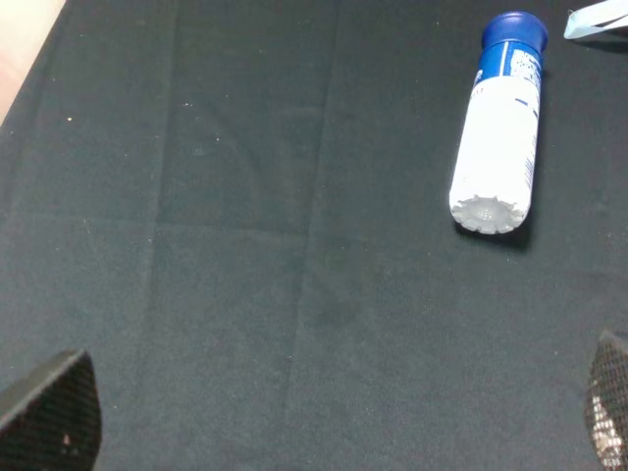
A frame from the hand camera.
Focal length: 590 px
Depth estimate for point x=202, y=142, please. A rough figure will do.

17 in.

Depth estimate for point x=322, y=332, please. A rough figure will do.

15 in.

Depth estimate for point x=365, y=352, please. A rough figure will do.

14 in.

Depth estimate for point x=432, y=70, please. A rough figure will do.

19 in.

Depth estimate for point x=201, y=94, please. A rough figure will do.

18 in.

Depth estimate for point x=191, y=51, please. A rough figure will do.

19 in.

